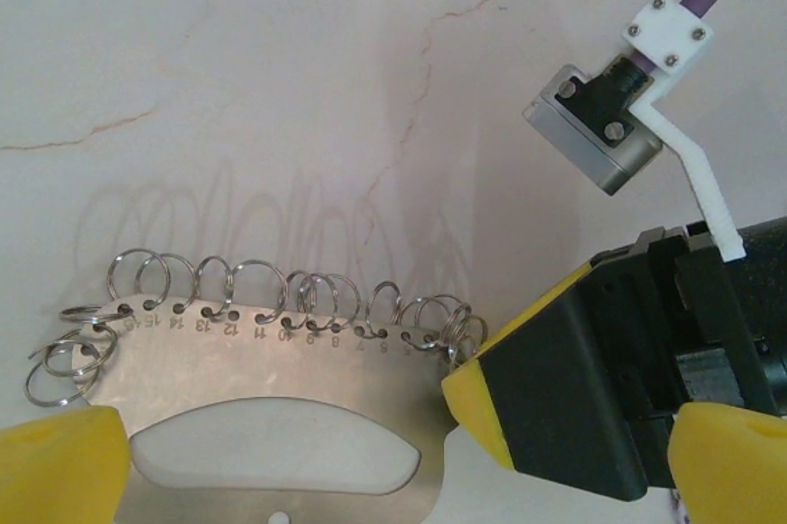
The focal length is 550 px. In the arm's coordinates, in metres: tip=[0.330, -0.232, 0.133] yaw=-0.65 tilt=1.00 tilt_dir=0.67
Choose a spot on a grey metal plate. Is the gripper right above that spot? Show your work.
Grey metal plate: pixel (174, 365)
Spot straight below the gripper: (280, 482)
Offset right in the image ≈ -0.041 m
Offset up in the image ≈ 0.037 m
Image right, in the arm's axes = (cos(yaw), sin(yaw)) = (cos(-0.65), sin(-0.65)) = (0.796, -0.605)
Image up, in the arm's axes = (-sin(yaw), cos(yaw)) = (0.605, 0.796)
Move = offset right · image right + offset up · image up = -0.041 · (0.796, -0.605) + 0.037 · (0.605, 0.796) = (-0.010, 0.054) m
Target = tip + move = (0.330, -0.232) + (-0.010, 0.054) = (0.320, -0.178) m
Length of the move = √((-0.010)² + 0.054²) = 0.055 m
Lined up (within 0.02 m)? 0.055 ≥ 0.02, so no
